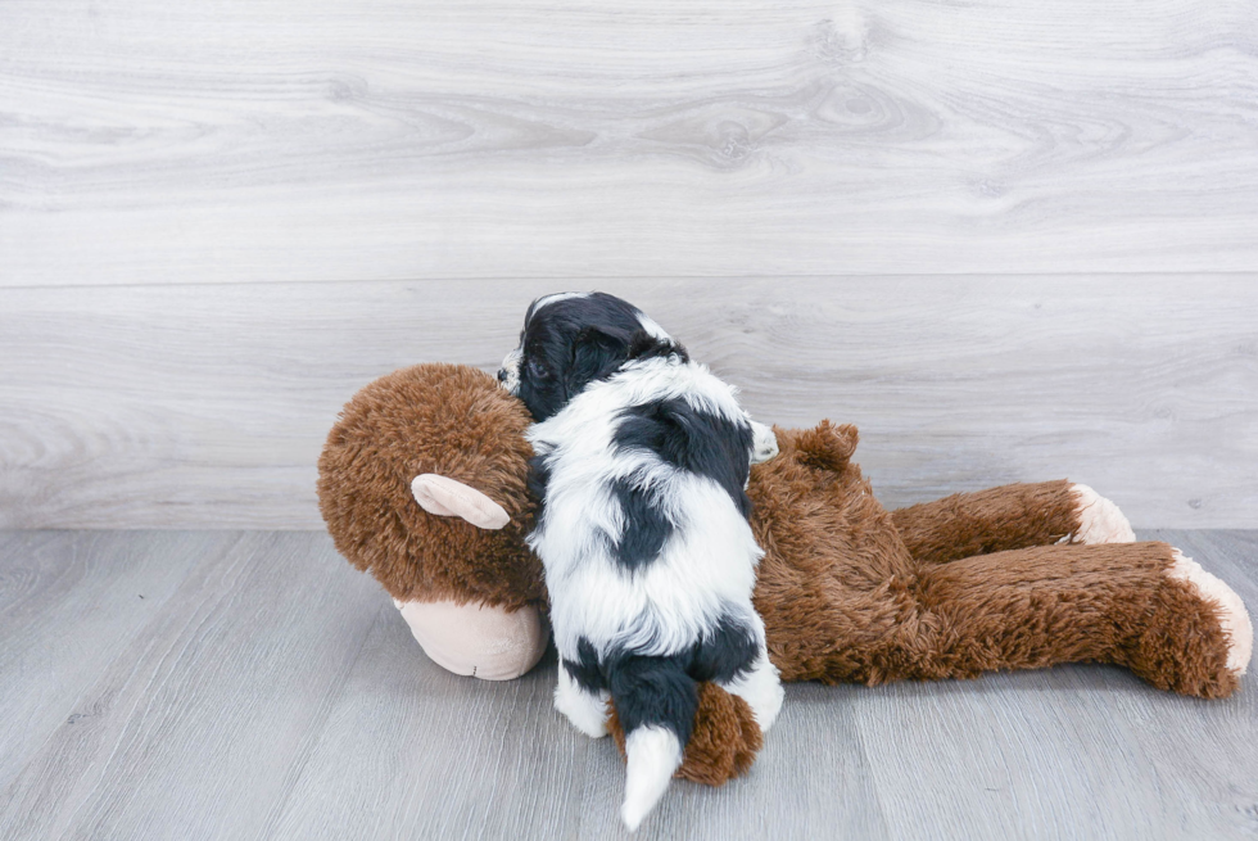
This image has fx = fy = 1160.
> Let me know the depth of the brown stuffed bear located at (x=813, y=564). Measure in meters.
roughly 0.622 m
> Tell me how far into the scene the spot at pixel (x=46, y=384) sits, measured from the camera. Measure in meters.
roughly 0.785 m
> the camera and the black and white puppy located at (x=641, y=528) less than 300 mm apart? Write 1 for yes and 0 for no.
0
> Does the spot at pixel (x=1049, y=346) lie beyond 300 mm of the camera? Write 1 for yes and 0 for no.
1
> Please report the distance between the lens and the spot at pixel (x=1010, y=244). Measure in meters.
roughly 0.716 m
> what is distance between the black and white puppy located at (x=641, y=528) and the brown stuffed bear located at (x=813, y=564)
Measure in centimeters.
roughly 12.6 cm
